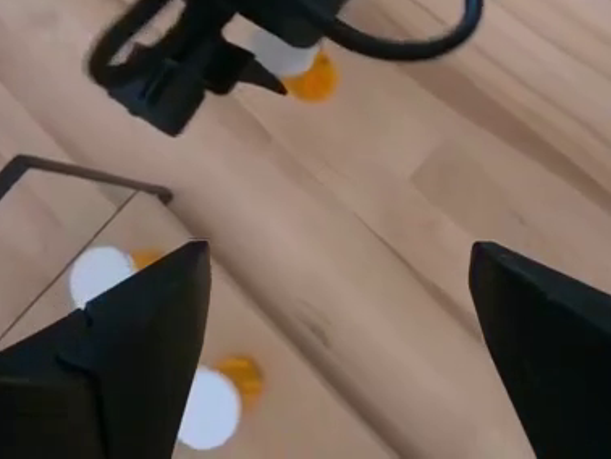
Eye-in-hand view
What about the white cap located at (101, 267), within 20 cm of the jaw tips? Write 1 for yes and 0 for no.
0

